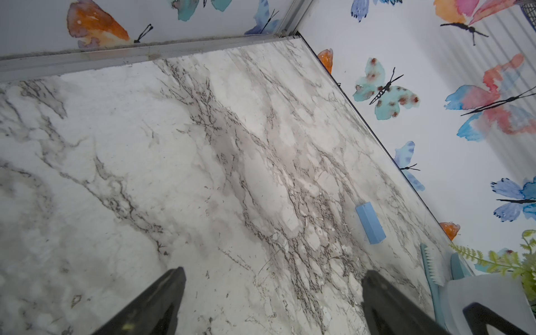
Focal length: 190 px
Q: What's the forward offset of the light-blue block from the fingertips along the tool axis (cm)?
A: 17.9
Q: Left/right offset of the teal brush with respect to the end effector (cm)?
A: 31.6 to the right
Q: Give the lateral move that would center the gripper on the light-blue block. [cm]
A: 16.5 to the right
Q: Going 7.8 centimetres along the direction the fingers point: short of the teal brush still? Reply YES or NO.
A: YES.
